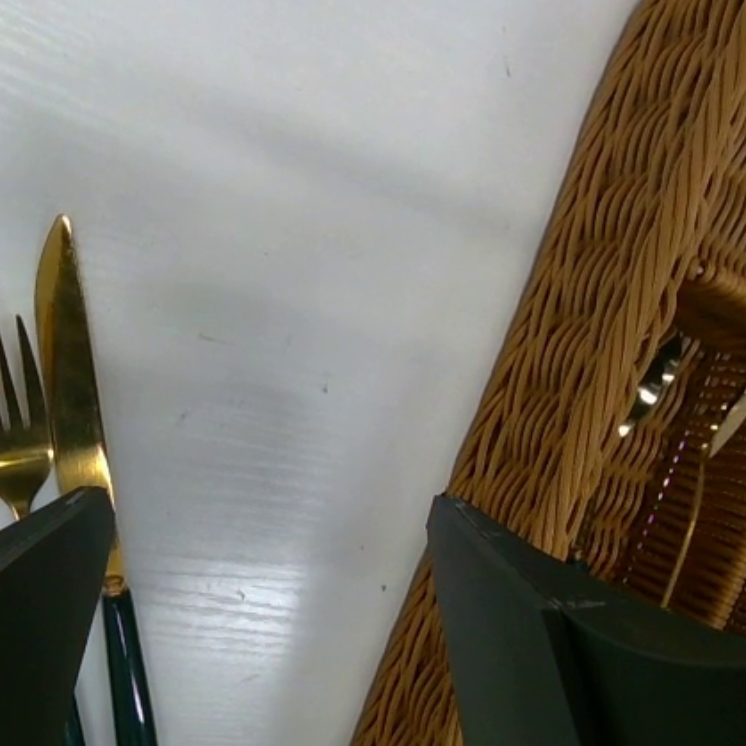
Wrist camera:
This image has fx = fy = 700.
Is the gripper's left side, from the camera's view, the side facing the teal handle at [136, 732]?
[A] no
[B] yes
B
If you read the photo like a line of English text, does the teal handle come after or before the middle?
[A] after
[B] before
B
